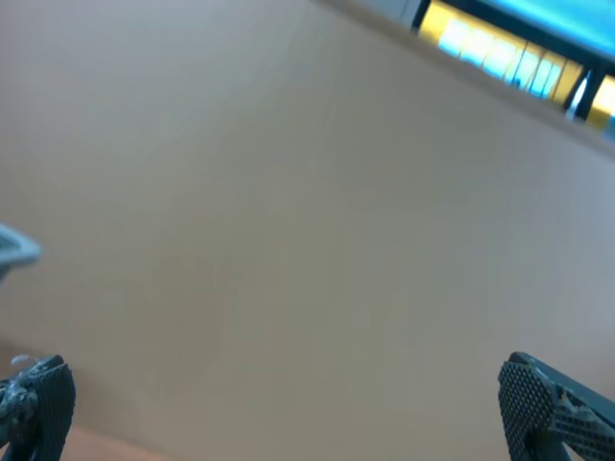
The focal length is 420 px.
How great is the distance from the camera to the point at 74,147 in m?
0.597

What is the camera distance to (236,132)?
25.19 inches

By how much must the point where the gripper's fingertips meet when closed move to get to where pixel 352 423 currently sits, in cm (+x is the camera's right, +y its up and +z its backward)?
(7.9, -28.1, -58.6)

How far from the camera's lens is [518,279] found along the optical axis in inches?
28.76

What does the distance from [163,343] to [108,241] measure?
0.176m

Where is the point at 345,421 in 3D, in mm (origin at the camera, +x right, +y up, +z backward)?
(61, -312, -678)

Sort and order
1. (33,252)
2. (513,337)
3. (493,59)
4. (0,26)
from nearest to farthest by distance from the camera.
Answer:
(33,252), (0,26), (513,337), (493,59)

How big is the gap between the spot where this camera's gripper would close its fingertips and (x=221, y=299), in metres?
0.565

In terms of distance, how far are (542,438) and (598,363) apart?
847 millimetres

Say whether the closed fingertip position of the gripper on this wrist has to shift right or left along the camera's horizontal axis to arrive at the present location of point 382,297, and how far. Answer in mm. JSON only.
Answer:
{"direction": "right", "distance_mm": 127}

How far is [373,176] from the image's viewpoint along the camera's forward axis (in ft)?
2.233

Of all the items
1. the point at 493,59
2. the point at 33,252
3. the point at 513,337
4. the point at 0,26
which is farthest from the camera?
the point at 493,59

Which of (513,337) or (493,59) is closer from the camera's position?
(513,337)

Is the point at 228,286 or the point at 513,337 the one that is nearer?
the point at 228,286

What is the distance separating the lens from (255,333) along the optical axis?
65.0 cm

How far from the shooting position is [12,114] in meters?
0.581

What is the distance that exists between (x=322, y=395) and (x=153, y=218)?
1.269 ft

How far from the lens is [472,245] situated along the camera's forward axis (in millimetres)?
714

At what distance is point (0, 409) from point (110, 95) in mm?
635

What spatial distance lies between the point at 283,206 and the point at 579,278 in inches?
21.32

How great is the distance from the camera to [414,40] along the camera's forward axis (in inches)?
27.15

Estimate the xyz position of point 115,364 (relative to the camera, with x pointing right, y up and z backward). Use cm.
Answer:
(-29.1, -20.3, -61.3)

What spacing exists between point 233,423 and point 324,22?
651 mm

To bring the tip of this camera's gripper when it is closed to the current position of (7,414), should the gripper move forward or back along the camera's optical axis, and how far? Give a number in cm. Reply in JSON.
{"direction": "back", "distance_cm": 2.8}

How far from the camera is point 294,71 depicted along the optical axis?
65.4 cm

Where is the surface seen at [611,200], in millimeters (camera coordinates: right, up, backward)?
(544, 54, -764)
